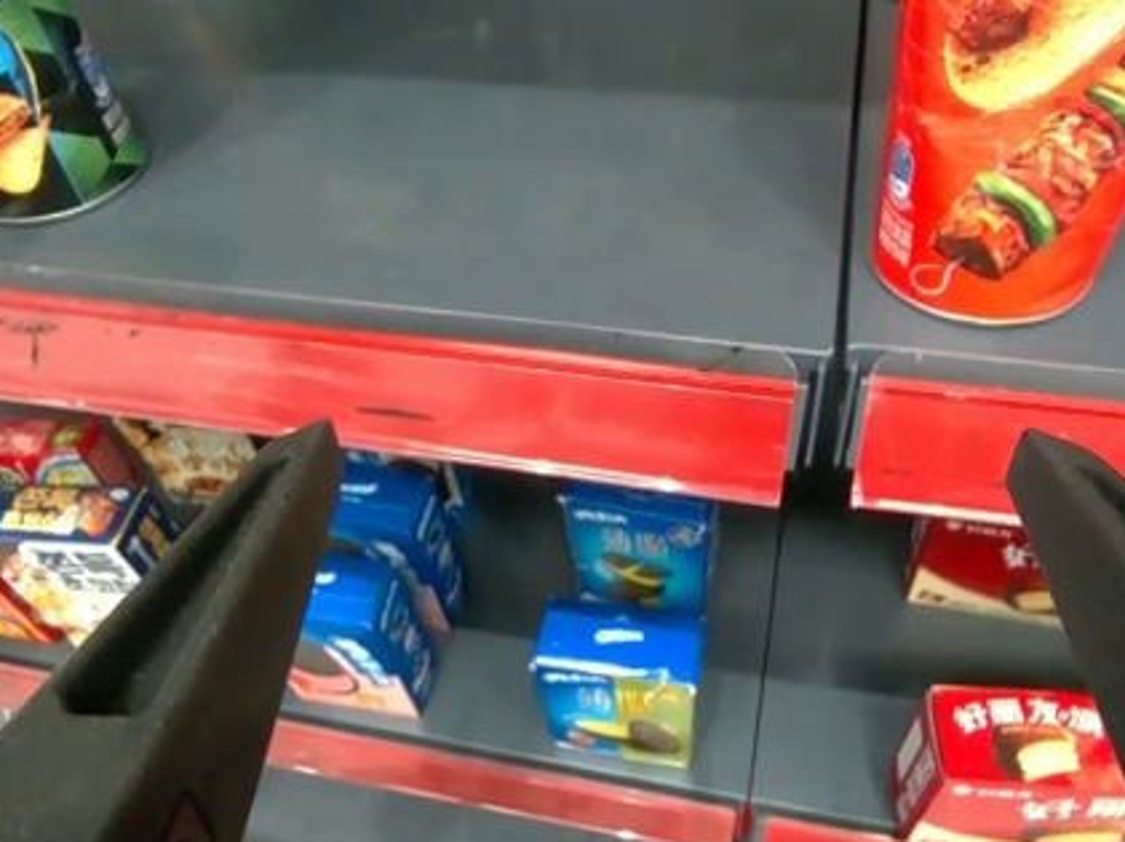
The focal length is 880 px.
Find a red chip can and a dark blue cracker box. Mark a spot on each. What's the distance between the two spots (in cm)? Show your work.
Red chip can: pixel (1040, 81), depth ≈ 20.8 cm
Dark blue cracker box: pixel (642, 535), depth ≈ 58.7 cm
Gap across the image ≈ 15.8 cm
Depth gap = 58.7 − 20.8 = 37.9 cm
Straight-line distance = √(gap across the image² + depth gap²) = √(15.8² + 37.9²) = 41.1 cm
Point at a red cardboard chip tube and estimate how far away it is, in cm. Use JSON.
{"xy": [1006, 773], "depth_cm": 48.1}
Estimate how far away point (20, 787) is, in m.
0.069
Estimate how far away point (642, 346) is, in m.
0.266
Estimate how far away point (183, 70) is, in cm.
39.2
